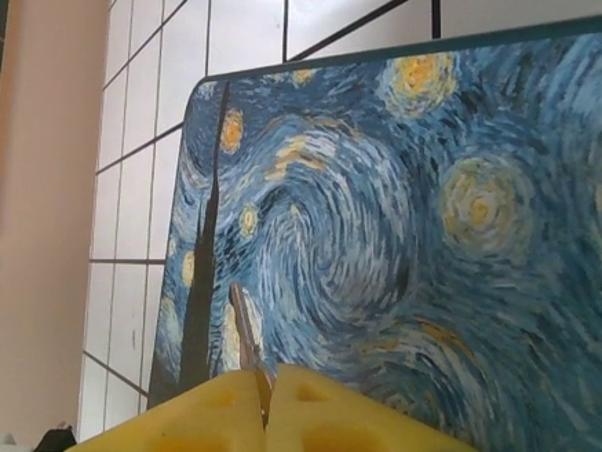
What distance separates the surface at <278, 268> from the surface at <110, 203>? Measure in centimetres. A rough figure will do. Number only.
46
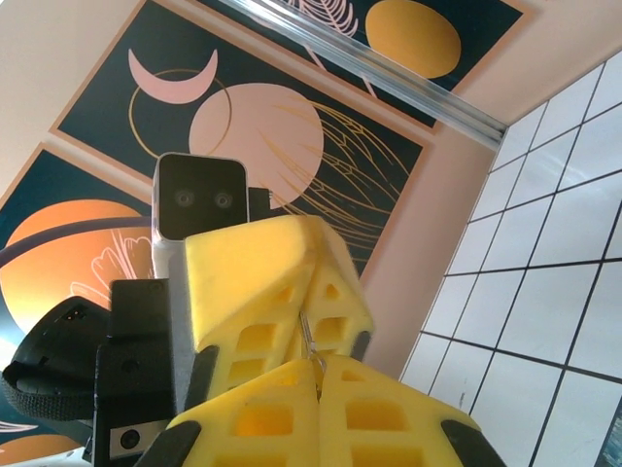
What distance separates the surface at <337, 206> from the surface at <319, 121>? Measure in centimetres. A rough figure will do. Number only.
17
